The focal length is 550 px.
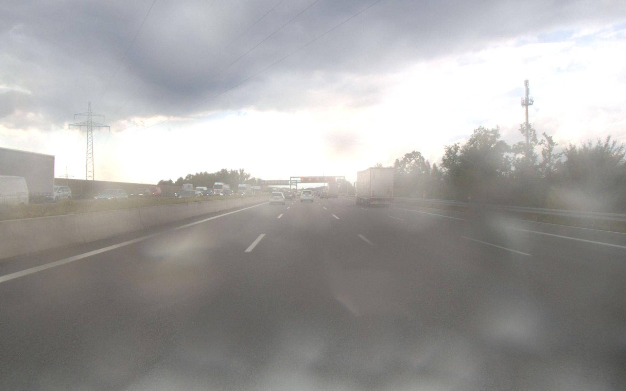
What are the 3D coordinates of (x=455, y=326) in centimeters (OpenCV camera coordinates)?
(165, 143, 632)

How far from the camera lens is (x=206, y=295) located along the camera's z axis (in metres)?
8.02

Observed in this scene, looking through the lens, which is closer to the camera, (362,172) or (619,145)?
(619,145)

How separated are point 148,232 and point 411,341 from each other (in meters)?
15.9

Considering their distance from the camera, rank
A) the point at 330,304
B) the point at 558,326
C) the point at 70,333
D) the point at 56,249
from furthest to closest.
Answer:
the point at 56,249, the point at 330,304, the point at 558,326, the point at 70,333

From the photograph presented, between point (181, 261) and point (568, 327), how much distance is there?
794 cm

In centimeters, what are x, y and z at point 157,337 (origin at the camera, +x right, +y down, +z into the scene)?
(-162, 141, 574)

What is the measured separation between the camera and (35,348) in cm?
539

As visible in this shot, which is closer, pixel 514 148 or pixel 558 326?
pixel 558 326

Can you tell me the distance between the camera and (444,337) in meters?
5.86

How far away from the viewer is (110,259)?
12205 millimetres

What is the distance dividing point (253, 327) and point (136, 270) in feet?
16.4

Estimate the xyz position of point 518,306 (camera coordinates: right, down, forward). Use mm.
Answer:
(2819, 1452, 7535)

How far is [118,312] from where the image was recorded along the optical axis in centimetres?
691

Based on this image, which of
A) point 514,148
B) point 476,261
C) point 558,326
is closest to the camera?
point 558,326

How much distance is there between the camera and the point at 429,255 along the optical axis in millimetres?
13448

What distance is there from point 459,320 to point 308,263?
535 centimetres

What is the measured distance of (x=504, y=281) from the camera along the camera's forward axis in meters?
9.62

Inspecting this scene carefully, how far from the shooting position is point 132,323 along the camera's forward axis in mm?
6287

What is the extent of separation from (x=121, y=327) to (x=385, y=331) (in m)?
2.96

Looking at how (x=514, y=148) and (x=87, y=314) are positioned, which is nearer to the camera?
(x=87, y=314)

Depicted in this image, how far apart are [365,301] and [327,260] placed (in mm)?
4494

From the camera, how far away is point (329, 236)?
1886cm
